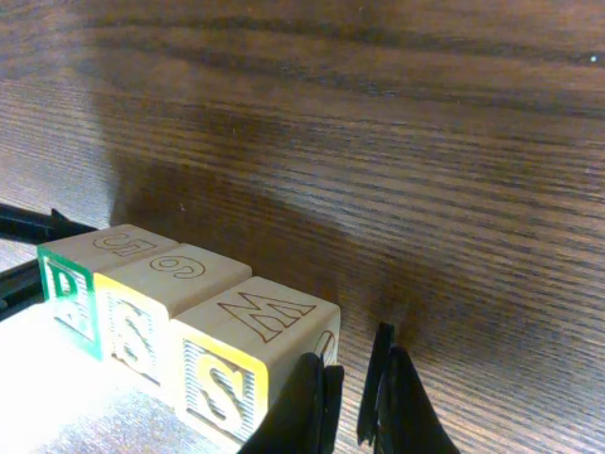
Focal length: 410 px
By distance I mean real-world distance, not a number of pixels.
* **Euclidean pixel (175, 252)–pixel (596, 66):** 11.2 centimetres
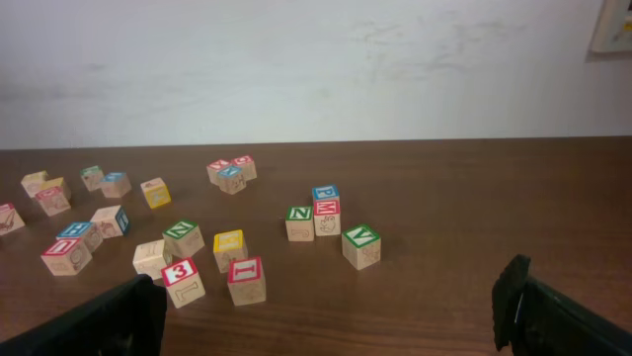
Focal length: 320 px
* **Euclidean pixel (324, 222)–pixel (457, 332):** 17.2 centimetres
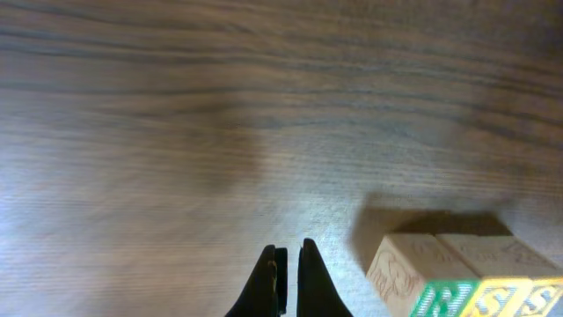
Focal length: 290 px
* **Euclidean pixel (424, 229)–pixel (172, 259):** 12.1 centimetres
